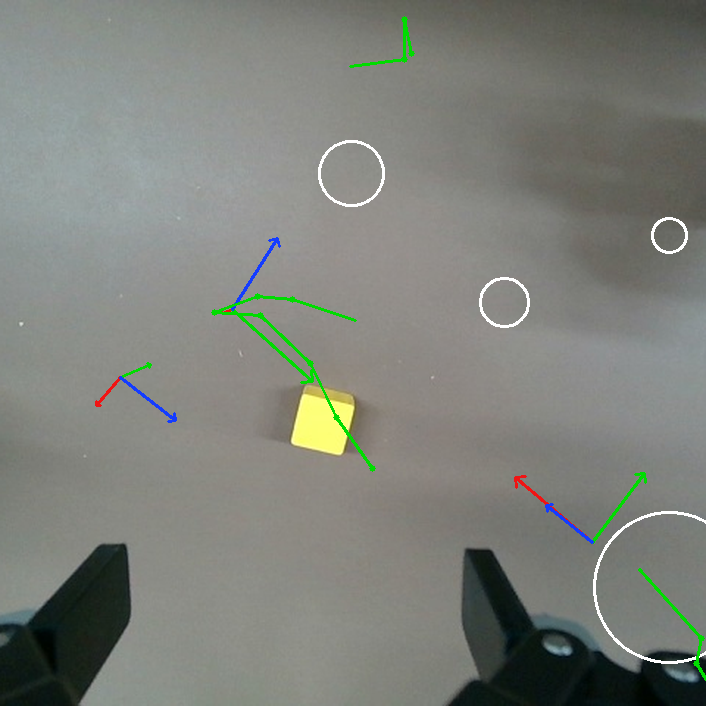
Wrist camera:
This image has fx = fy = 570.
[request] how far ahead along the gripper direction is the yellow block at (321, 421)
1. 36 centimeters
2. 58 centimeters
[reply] 1
